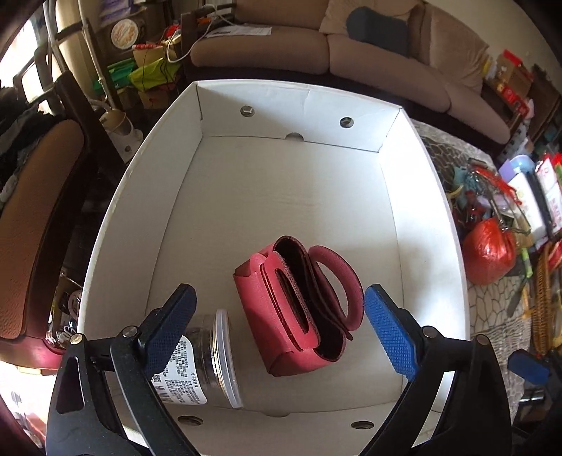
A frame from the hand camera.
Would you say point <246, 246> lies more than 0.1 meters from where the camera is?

Yes.

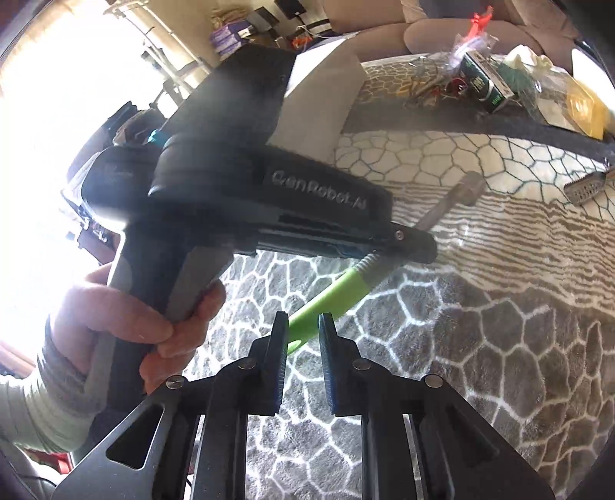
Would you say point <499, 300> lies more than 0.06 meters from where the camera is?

Yes.

